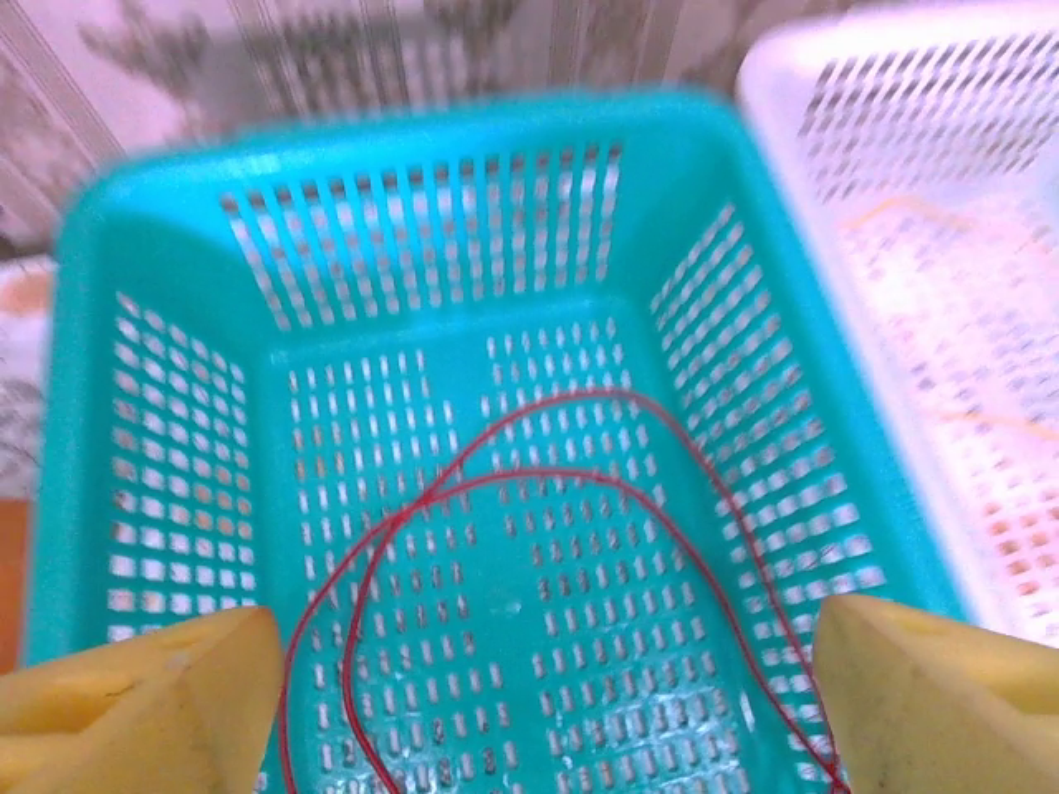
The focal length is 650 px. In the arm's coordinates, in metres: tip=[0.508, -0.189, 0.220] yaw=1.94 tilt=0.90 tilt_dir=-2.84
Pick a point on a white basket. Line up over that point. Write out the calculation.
White basket: pixel (861, 83)
Going straight down, the gripper lands at: (512, 678)
Error right in the image: about 0.163 m
Error up in the image: about 0.254 m
Image right, in the arm's axes = (cos(yaw), sin(yaw)) = (cos(1.94), sin(1.94)) = (-0.361, 0.933)
Image up, in the arm's axes = (-sin(yaw), cos(yaw)) = (-0.933, -0.361)
Move = error right * image right + error up * image up = 0.163 * (-0.361, 0.933) + 0.254 * (-0.933, -0.361) = (-0.296, 0.060) m
New position = tip + move = (0.508, -0.189) + (-0.296, 0.060) = (0.212, -0.129) m
Distance to move = sqrt((-0.296)^2 + 0.060^2) = 0.302 m
Lined up already (within 0.02 m)? 0.302 >= 0.02, so no
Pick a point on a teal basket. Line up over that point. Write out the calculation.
Teal basket: pixel (83, 414)
Going straight down, the gripper lands at: (512, 678)
Error right in the image: about -0.136 m
Error up in the image: about 0.073 m
Image right, in the arm's axes = (cos(yaw), sin(yaw)) = (cos(1.94), sin(1.94)) = (-0.361, 0.933)
Image up, in the arm's axes = (-sin(yaw), cos(yaw)) = (-0.933, -0.361)
Move = error right * image right + error up * image up = -0.136 * (-0.361, 0.933) + 0.073 * (-0.933, -0.361) = (-0.019, -0.153) m
New position = tip + move = (0.508, -0.189) + (-0.019, -0.153) = (0.489, -0.342) m
Distance to move = sqrt((-0.019)^2 + (-0.153)^2) = 0.154 m
Lined up already (within 0.02 m)? 0.154 >= 0.02, so no
